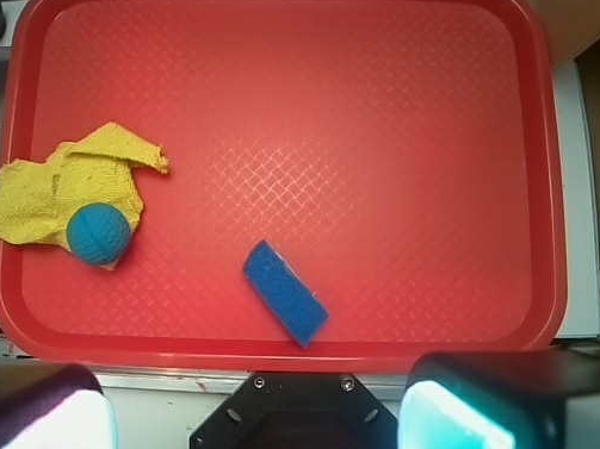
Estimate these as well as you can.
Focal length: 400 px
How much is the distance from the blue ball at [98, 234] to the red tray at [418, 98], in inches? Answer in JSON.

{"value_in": 9.8}

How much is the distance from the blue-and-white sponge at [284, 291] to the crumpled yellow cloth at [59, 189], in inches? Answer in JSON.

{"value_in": 6.7}

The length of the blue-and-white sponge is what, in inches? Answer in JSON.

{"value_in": 2.7}

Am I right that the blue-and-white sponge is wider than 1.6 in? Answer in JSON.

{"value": false}

